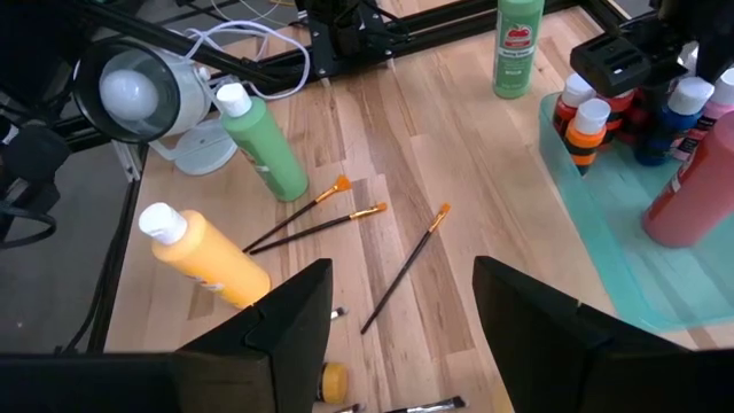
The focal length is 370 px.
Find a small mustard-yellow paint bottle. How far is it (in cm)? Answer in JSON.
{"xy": [192, 247], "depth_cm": 30.7}
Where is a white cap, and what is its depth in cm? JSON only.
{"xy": [162, 223], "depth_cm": 29.1}
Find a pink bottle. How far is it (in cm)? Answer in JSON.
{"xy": [692, 205], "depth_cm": 30.7}
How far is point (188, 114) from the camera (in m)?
0.452
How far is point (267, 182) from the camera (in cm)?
45.3
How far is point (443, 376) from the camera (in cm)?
33.8
